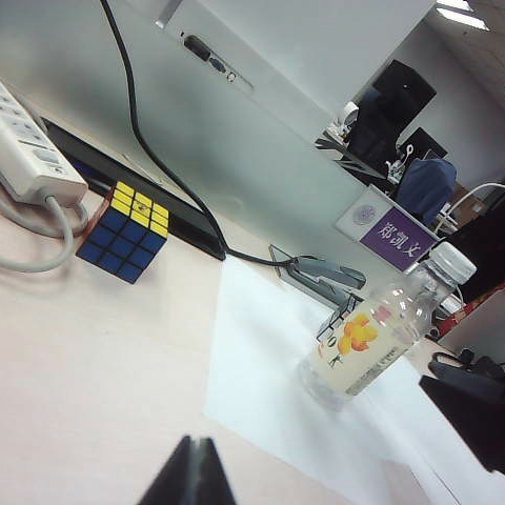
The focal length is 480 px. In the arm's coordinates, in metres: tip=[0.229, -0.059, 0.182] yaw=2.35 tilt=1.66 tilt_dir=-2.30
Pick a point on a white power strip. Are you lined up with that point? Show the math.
White power strip: at (8, 126)
Going straight down, the gripper lands: below the image
Gap right in the image ≈ -0.171 m
Gap up in the image ≈ 0.359 m
Image right, in the arm's axes = (cos(yaw), sin(yaw)) = (cos(2.35), sin(2.35)) = (-0.703, 0.711)
Image up, in the arm's axes = (-sin(yaw), cos(yaw)) = (-0.711, -0.703)
Move = gap right × image right + gap up × image up = -0.171 × (-0.703, 0.711) + 0.359 × (-0.711, -0.703) = (-0.135, -0.374) m
New position = tip + move = (0.229, -0.059) + (-0.135, -0.374) = (0.094, -0.433) m
Length of the move = √((-0.135)² + (-0.374)²) = 0.398 m
Lined up (within 0.02 m)? 0.398 ≥ 0.02, so no
